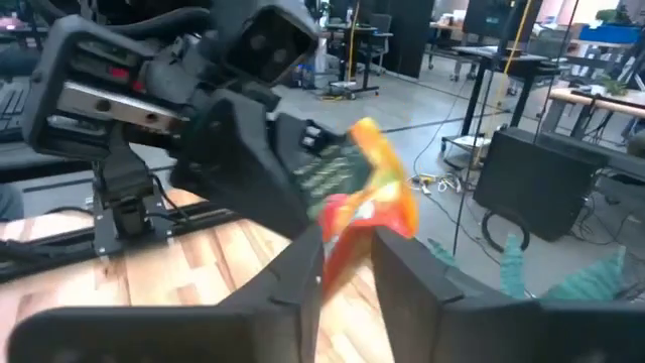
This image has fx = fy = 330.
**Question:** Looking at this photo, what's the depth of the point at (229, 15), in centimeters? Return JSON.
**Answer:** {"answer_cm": 18.4}

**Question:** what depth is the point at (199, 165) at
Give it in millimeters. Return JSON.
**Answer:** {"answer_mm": 171}

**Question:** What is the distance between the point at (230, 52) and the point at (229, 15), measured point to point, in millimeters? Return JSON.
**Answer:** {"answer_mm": 22}

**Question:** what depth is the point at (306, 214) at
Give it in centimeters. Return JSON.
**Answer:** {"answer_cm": 15.2}

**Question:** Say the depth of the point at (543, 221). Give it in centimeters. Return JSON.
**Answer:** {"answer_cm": 204.2}

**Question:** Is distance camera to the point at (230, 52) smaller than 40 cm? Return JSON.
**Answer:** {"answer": true}

